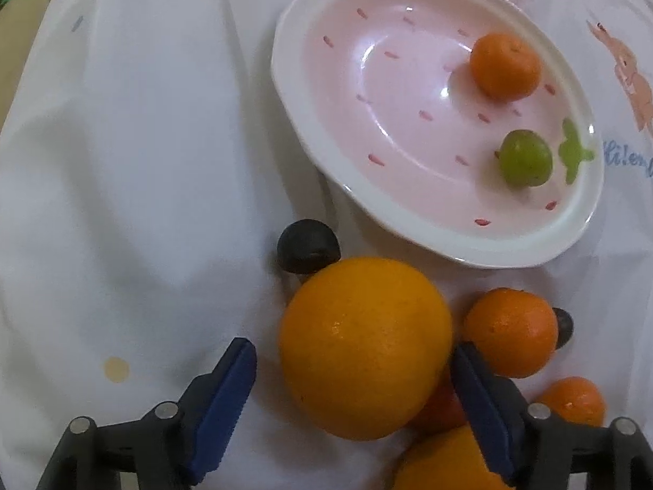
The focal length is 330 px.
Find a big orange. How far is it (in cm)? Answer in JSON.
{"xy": [364, 346], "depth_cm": 8.9}
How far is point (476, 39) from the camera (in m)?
0.173
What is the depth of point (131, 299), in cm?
10.2
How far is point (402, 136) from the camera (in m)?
0.153
